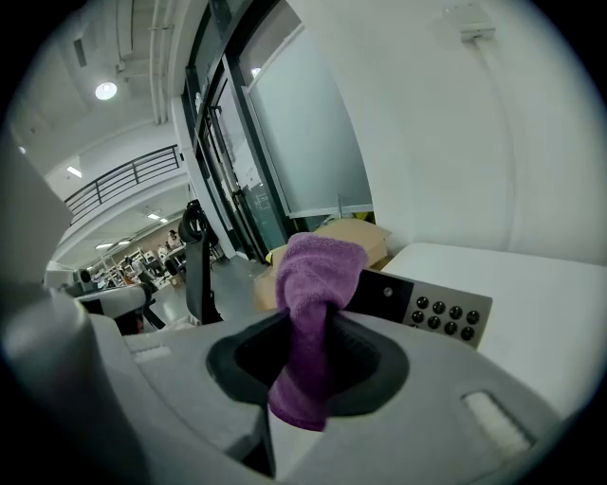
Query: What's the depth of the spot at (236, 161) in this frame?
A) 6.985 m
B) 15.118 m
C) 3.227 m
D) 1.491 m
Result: D) 1.491 m
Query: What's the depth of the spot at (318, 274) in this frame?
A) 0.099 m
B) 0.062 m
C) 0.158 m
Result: A) 0.099 m
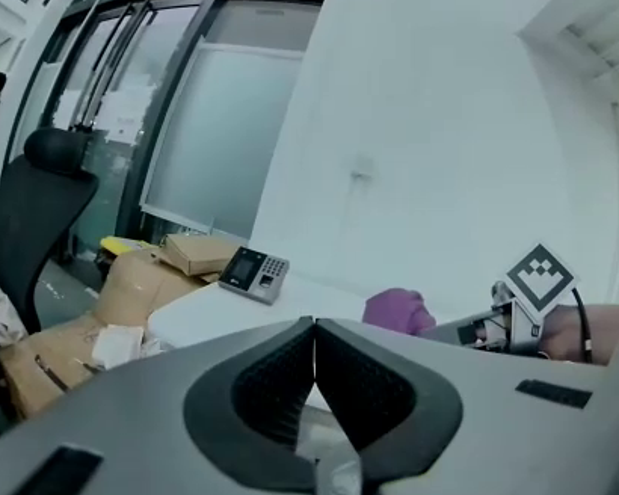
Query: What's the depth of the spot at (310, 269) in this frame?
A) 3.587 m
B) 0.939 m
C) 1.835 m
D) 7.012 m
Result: B) 0.939 m
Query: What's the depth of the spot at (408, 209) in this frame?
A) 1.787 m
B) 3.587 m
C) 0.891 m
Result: C) 0.891 m
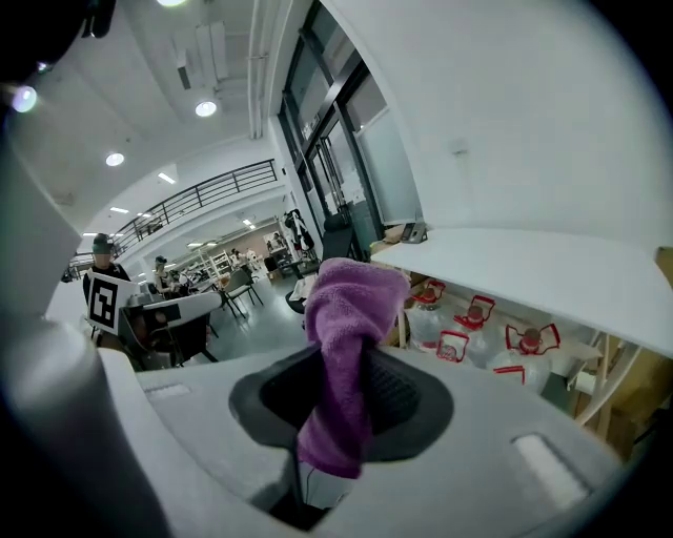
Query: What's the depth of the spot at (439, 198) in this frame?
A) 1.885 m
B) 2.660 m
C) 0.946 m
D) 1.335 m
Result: C) 0.946 m
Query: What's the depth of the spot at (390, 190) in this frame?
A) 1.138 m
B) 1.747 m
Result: B) 1.747 m
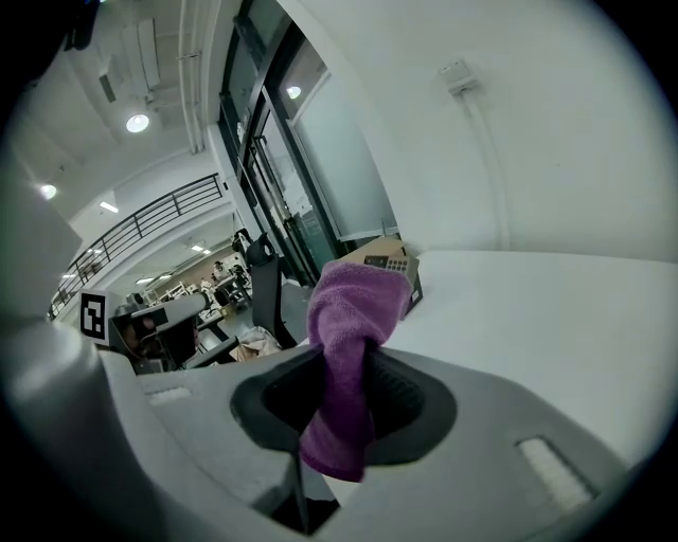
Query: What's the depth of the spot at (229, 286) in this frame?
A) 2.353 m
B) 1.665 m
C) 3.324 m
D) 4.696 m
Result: C) 3.324 m
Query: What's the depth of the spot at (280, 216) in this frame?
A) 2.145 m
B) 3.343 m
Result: A) 2.145 m
